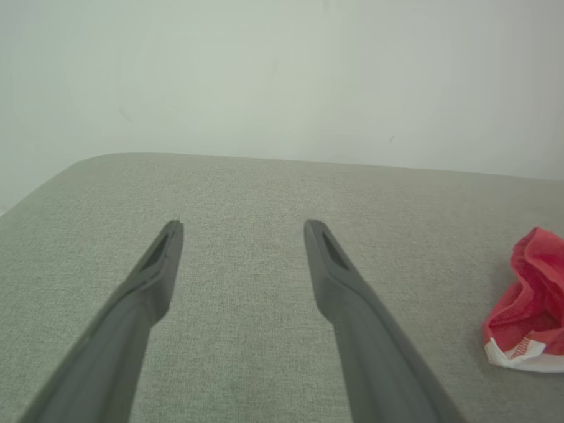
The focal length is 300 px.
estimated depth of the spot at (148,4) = 0.530 m
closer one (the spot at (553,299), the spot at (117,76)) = the spot at (553,299)
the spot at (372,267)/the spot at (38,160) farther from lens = the spot at (38,160)
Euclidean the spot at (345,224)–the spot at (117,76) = 0.555 m
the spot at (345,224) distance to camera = 0.339 m
